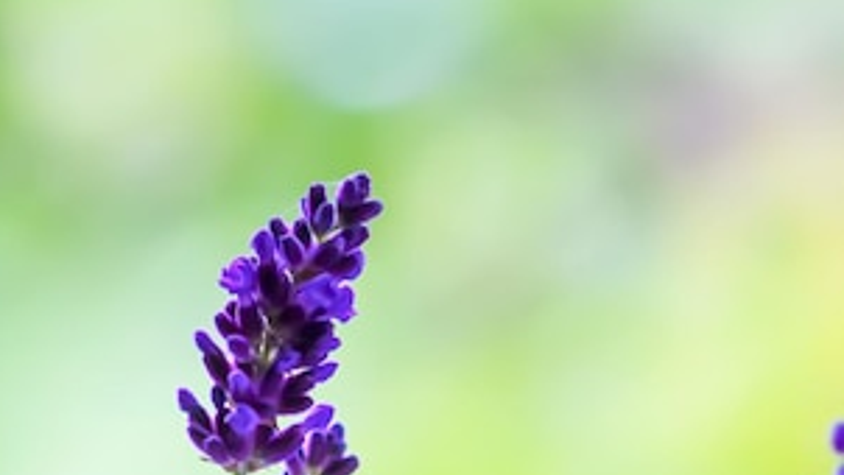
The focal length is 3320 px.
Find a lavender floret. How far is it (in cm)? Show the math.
Pixel: (280, 331)
Edges: (222, 468), (353, 174)
Size in pixels = √((353 - 222)² + (468 - 174)²) = 322 px
Actual size ≈ 4.0 cm
Depth = focal length · actual size / size in pixels = 3320 · 4.0 / 322 = 41.2 cm
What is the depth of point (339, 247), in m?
0.419
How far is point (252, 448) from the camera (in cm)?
41.7
